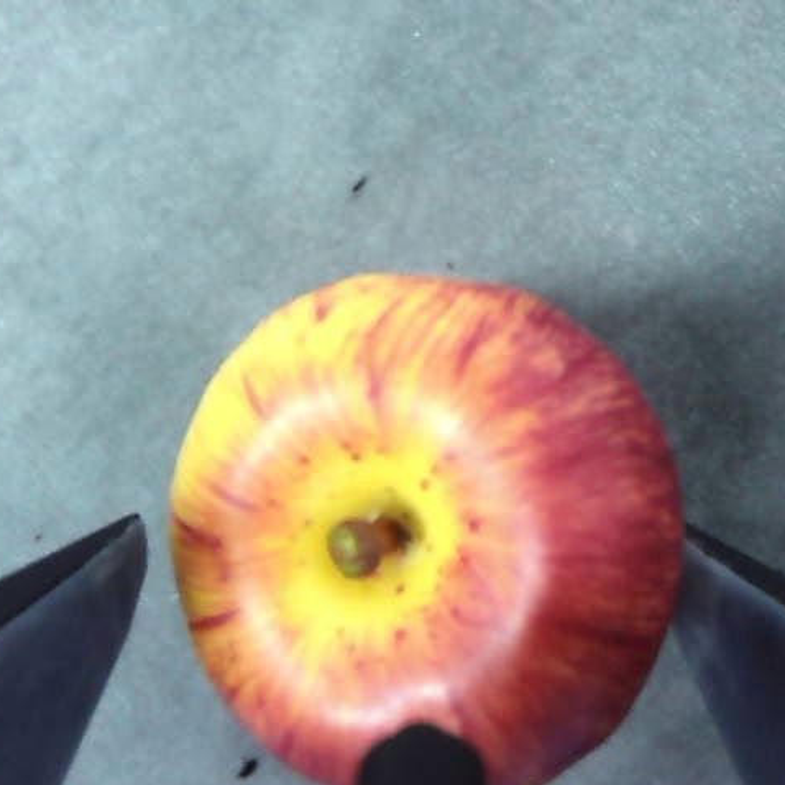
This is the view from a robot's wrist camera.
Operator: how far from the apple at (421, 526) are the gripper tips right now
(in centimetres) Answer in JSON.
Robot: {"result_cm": 4.3}
